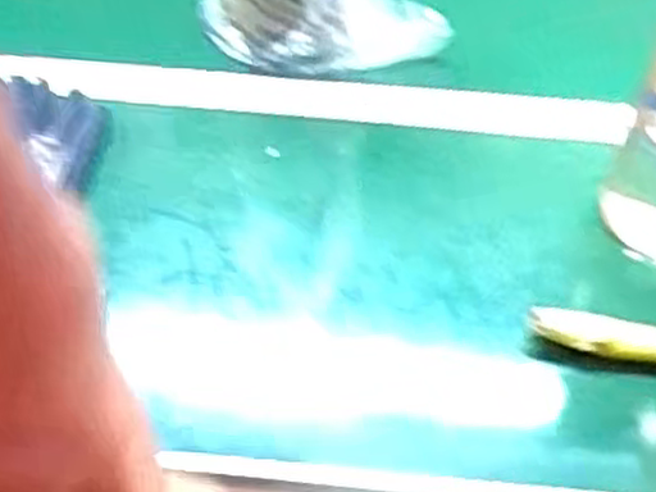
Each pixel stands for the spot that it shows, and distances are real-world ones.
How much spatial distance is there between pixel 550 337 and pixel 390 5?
33.7 centimetres

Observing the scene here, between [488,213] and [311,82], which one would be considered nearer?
[488,213]

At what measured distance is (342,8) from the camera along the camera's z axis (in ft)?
2.329

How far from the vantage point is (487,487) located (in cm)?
46.6

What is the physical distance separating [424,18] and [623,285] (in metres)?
0.288

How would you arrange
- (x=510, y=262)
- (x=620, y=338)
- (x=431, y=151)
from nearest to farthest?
(x=620, y=338) < (x=510, y=262) < (x=431, y=151)

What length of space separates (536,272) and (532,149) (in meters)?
0.121

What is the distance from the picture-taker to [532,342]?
53.2 centimetres

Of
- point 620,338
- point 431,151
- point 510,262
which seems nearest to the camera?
point 620,338

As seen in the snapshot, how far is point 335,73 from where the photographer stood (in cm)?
72.6

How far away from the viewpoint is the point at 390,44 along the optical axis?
2.442 feet

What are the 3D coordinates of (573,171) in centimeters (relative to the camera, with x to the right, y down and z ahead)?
(16.7, -5.0, 64.1)

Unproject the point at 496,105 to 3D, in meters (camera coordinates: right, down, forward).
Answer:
(0.123, -0.102, 0.691)

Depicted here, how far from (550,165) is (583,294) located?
111mm

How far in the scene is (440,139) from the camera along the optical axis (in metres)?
0.678

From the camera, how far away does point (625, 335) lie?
1.718ft

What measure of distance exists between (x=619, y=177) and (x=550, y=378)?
0.174 metres

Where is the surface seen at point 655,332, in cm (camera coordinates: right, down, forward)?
(18.5, 4.9, 53.0)

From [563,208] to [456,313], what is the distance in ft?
0.373

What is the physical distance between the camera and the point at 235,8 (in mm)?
747

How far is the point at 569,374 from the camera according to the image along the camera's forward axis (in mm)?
533

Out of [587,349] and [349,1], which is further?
[349,1]

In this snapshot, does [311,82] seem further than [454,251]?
Yes
